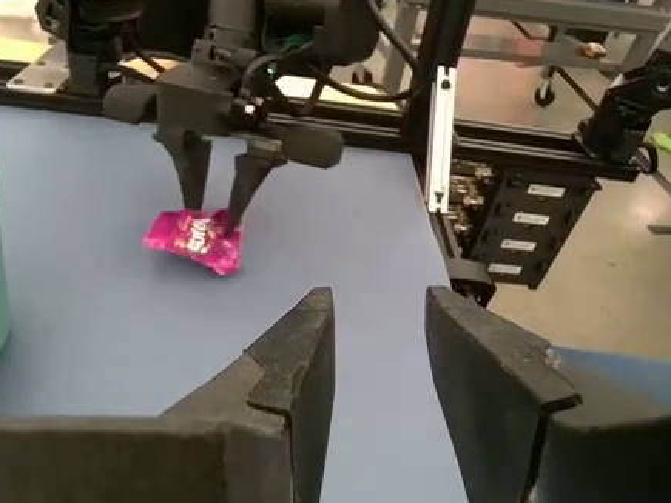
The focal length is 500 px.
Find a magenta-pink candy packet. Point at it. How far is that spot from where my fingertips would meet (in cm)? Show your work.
Where the fingertips would meet: pixel (377, 317), depth ≈ 11.0 cm
Magenta-pink candy packet: pixel (184, 233), depth ≈ 39.6 cm
Ahead = object depth - fingertip depth = 39.6 - 11.0 = 28.6 cm
Right of the fingertips ≈ -12.6 cm
Down from the fingertips ≈ -1.6 cm
Straight-line distance = √(ahead² + right² + down²) = √(28.6² + (-12.6)² + (-1.6)²) = 31.3 cm
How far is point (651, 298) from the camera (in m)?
1.772
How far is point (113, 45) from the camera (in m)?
0.529
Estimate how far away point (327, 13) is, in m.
0.319
